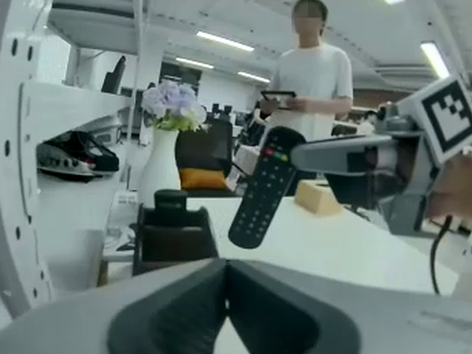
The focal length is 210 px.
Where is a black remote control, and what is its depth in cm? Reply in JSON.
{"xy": [263, 187], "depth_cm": 22.9}
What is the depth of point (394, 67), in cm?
321.1
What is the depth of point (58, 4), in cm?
71.0
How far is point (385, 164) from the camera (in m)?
0.17
